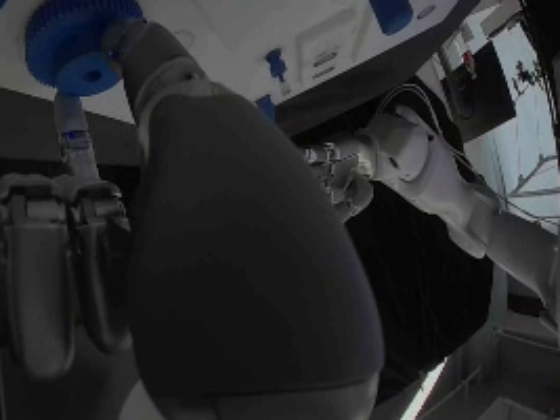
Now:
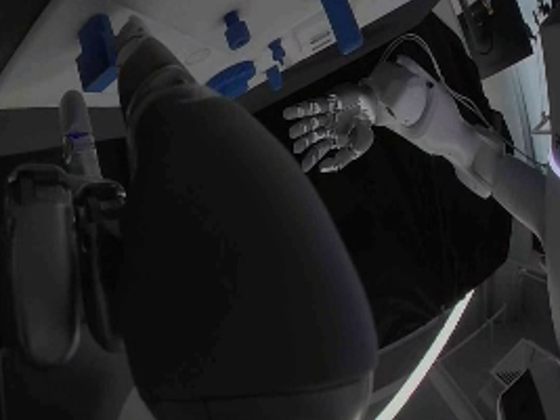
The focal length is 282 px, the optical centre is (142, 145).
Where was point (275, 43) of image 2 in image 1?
[274, 54]
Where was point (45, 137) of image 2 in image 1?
out of view
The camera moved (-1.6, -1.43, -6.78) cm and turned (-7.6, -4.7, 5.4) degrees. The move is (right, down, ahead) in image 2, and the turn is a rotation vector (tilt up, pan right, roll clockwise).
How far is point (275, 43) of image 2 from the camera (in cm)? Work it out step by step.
In image 1: (274, 54)
Lens distortion: too large to triangulate
Depth by eye ≈ 26.0 cm
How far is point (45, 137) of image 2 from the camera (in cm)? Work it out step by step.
In image 1: out of view, so can't triangulate
Depth by eye ≈ 28.3 cm
